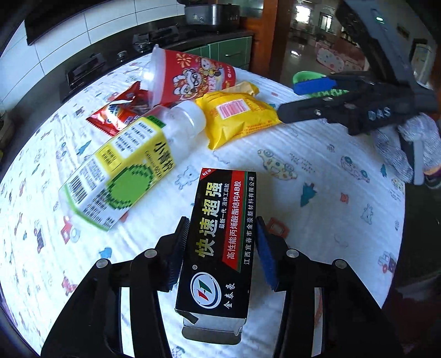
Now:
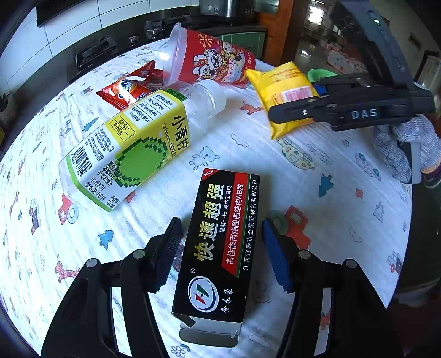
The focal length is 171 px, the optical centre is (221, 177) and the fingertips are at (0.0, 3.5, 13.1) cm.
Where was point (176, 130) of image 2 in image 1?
[159, 155]
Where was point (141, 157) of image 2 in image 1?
[130, 183]
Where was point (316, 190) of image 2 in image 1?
[298, 200]
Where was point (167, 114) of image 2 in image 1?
[148, 142]
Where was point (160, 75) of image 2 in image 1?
[146, 96]
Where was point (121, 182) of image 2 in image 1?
[114, 205]
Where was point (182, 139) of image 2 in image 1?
[166, 162]
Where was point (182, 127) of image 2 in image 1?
[164, 151]
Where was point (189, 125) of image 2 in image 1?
[171, 148]
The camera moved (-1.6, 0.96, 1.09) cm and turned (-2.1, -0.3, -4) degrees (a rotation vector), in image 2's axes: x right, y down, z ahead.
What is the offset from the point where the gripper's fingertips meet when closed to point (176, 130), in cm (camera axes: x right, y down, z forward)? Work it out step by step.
Same point in image 1: (159, 155)
Lens distortion: too large to triangulate
Estimated depth ≈ 12.9 cm
Right of the camera ≈ -3.6 cm
Down from the camera ≈ -3.8 cm
Offset = (right, down, depth) - fingertips = (-3.6, -3.8, 12.9) - (0.0, 3.5, 13.1) = (-3.6, -7.3, -0.2) cm
Between the fingers? no
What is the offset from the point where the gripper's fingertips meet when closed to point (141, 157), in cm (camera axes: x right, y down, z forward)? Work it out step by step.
Same point in image 1: (130, 183)
Lens distortion: too large to triangulate
Estimated depth ≈ 11.7 cm
Right of the camera ≈ -6.0 cm
Down from the camera ≈ -1.5 cm
Offset = (right, down, depth) - fingertips = (-6.0, -1.5, 11.7) - (0.0, 3.5, 13.1) = (-6.0, -5.0, -1.4) cm
Between the fingers? no
